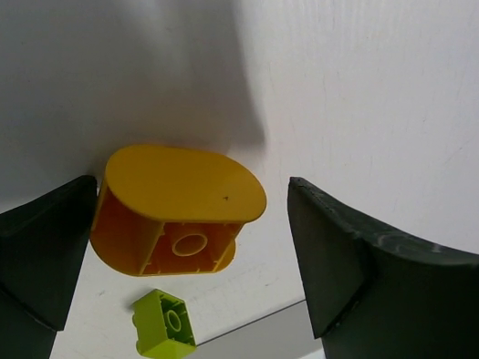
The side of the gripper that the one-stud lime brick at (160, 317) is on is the left.
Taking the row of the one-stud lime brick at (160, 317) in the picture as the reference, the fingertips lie above it.
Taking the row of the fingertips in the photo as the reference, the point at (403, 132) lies above it.
